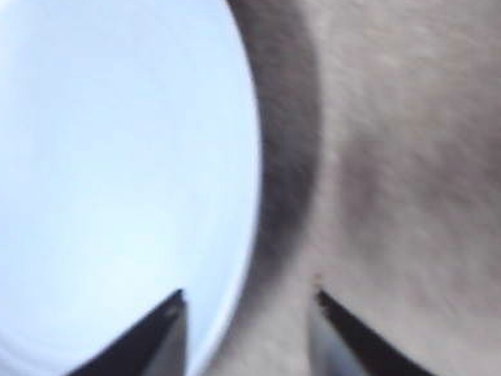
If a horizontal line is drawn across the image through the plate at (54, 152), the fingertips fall below it.
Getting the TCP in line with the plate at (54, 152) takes 3.0 inches to the left and 0.2 inches up.
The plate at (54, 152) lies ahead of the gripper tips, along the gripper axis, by 4.4 inches.
